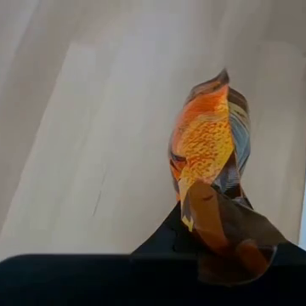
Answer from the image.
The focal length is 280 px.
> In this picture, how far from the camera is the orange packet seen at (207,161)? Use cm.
9.4 centimeters.
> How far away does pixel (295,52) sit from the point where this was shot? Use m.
0.272 meters.
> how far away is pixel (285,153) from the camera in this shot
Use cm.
25.4 centimeters.
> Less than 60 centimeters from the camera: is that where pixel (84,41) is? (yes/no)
Yes.
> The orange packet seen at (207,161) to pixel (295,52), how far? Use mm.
243 millimeters.
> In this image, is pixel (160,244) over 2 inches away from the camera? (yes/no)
Yes.
